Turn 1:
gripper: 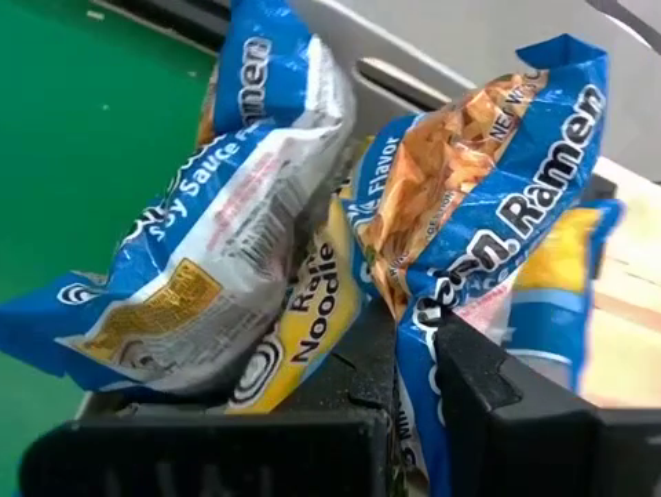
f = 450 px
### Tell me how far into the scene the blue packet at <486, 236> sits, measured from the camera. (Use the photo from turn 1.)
Roughly 9.2cm.

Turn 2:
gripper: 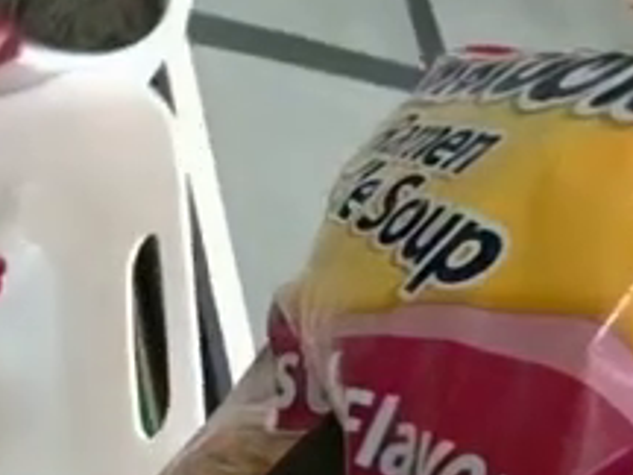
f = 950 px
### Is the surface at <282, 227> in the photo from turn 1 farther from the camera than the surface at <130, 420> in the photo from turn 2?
No.

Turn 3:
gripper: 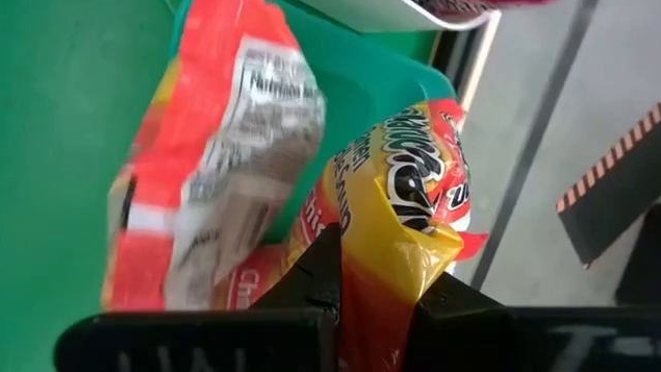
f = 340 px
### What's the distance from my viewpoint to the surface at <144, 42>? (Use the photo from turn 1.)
Roughly 21.3cm.

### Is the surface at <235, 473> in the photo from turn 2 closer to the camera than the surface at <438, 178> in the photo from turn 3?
No.

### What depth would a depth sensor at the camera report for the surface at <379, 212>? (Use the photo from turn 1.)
Roughly 10.1cm.

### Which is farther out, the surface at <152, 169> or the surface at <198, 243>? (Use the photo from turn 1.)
The surface at <152, 169>.

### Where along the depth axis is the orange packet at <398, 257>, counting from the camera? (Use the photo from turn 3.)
Roughly 7.3cm.

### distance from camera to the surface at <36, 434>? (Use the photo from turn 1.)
Roughly 19.4cm.

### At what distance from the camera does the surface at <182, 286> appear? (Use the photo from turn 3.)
Roughly 9.9cm.

